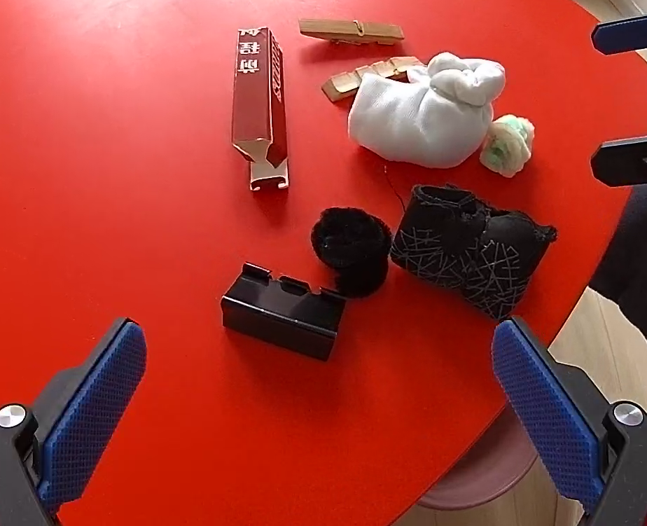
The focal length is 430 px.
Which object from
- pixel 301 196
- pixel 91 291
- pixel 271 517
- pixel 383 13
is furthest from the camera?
pixel 383 13

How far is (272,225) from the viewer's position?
0.17m

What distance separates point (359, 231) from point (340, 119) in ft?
0.23

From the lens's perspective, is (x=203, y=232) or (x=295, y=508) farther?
(x=203, y=232)

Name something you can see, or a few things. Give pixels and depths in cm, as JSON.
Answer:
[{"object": "small glossy black plastic tray", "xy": [281, 310], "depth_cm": 14.2}]

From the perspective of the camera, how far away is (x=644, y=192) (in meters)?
0.30

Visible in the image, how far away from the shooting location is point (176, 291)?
0.16 metres

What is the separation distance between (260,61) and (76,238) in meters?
0.12

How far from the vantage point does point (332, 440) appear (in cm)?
14.2

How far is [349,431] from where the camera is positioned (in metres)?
0.14

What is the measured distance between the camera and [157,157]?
17.8cm

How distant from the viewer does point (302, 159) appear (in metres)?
0.18

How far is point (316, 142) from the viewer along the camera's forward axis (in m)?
0.19

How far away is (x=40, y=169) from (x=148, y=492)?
15.0 cm

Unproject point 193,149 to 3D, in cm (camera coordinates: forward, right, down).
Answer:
(18.1, -5.8, -4.9)

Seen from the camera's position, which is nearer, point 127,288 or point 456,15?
point 127,288

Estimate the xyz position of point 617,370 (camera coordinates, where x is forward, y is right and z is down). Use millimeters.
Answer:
(643, 535, 217)

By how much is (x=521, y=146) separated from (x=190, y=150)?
148 mm
